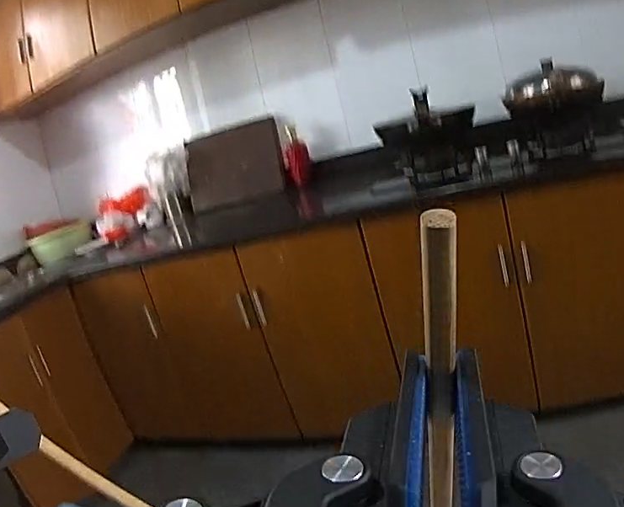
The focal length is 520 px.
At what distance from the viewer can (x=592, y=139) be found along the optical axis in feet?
4.273

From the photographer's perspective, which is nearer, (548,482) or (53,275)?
(548,482)

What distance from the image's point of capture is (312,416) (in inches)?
63.63

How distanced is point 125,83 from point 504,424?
7.796 ft

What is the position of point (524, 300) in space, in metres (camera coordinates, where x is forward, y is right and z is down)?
(1.284, 0.553, 0.127)

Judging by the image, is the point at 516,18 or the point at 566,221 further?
the point at 516,18

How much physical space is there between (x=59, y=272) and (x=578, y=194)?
1.801 m

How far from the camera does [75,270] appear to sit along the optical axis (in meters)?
1.805

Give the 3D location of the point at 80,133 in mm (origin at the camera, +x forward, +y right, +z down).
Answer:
(2316, -1156, -552)

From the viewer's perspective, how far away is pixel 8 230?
7.024 feet

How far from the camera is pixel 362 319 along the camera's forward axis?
1446 millimetres

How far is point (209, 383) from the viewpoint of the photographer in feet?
5.599

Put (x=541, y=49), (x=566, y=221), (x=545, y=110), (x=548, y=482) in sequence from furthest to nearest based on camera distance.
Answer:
1. (x=541, y=49)
2. (x=545, y=110)
3. (x=566, y=221)
4. (x=548, y=482)

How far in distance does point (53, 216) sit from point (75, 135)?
1.373 ft

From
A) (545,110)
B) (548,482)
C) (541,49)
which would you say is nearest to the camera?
(548,482)

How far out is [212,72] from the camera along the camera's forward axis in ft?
6.531

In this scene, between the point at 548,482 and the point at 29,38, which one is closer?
the point at 548,482

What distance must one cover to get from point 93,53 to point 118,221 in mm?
711

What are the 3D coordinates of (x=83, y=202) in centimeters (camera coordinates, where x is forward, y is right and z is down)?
(241.4, -115.4, -23.5)

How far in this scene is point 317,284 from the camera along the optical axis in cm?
145.5

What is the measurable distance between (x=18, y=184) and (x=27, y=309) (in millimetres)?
917

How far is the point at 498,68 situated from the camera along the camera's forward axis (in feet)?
5.341

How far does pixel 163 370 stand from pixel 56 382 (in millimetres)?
408
